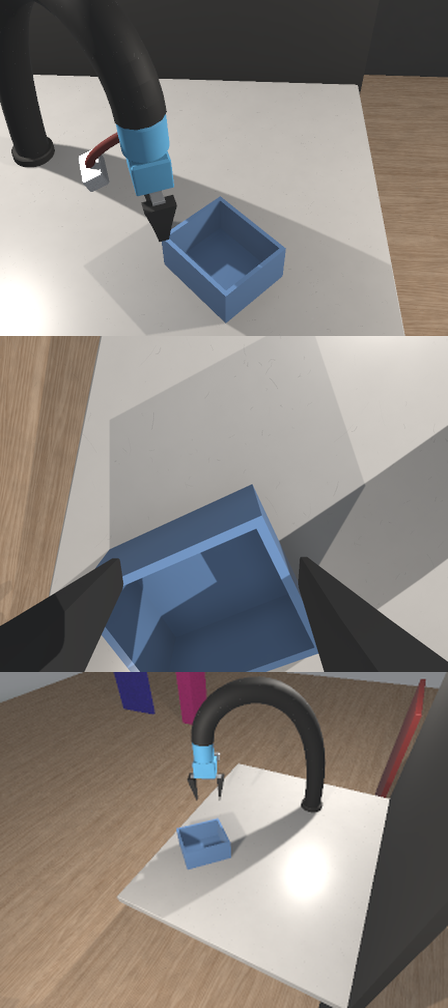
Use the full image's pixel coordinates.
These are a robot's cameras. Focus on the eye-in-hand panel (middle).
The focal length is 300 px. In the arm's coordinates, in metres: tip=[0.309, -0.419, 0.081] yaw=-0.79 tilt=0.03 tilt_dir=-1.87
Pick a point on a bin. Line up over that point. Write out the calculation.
Bin: at (209, 594)
Where the gripper would land: (218, 478)
Offset right in the picture ≈ -0.012 m
Offset up in the picture ≈ -0.133 m
Picture right, in the arm's axes = (cos(yaw), sin(yaw)) = (cos(-0.79), sin(-0.79)) = (0.704, -0.710)
Picture up, in the arm's axes = (-sin(yaw), cos(yaw)) = (0.710, 0.704)
Move = offset right × picture right + offset up × picture up = -0.012 × (0.704, -0.710) + (-0.133) × (0.710, 0.704) = (-0.103, -0.085) m
New position = tip + move = (0.309, -0.419) + (-0.103, -0.085) = (0.206, -0.504) m
Length of the move = √((-0.103)² + (-0.085)²) = 0.134 m
Lined up before moving (within 0.02 m)? 0.134 ≥ 0.02, so no
